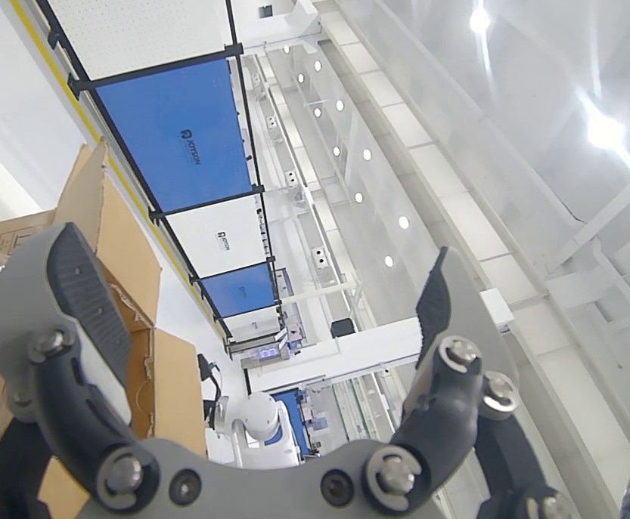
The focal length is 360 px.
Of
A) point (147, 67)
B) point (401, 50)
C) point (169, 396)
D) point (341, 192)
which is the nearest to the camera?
point (169, 396)

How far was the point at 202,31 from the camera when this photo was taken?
6.930 ft

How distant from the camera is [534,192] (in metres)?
4.865

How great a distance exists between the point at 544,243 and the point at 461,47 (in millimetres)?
2922

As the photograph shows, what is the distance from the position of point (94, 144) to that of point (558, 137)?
4.885 metres

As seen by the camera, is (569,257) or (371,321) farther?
(371,321)

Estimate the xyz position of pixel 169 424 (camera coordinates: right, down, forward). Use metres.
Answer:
(-0.229, 0.265, 0.560)

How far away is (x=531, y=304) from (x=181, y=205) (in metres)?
4.587

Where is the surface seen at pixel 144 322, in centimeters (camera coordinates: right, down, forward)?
(-28.3, 10.7, 57.5)

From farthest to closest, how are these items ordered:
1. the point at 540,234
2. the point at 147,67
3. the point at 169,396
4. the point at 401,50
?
the point at 401,50 → the point at 540,234 → the point at 147,67 → the point at 169,396

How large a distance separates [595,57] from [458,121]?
1962 millimetres

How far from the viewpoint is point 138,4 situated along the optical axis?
185.8 centimetres

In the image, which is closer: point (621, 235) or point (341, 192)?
point (621, 235)

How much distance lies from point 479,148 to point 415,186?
1194 millimetres

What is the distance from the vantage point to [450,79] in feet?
17.863

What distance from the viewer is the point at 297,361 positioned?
6.390 meters

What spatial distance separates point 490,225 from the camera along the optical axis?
18.257 ft

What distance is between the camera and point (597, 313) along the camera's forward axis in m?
4.619

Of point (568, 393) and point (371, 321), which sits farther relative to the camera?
point (371, 321)

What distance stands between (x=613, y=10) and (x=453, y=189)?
2803 millimetres

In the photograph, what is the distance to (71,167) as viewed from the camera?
6.198 feet

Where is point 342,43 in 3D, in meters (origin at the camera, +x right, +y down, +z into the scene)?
(0.549, -4.217, 6.850)

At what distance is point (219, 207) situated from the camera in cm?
352.0
